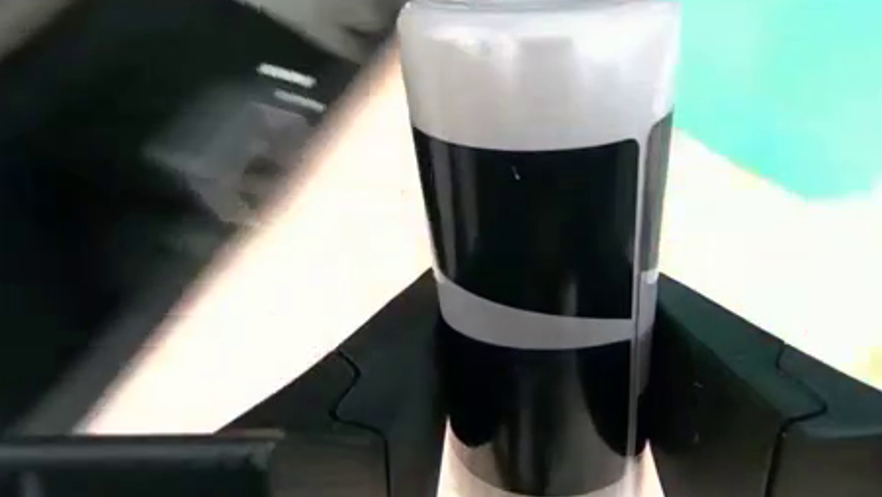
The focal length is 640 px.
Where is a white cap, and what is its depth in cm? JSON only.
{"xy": [540, 53], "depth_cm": 6.3}
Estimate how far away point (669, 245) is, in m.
0.292
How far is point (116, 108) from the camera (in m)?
0.496
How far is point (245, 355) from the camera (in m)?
0.263
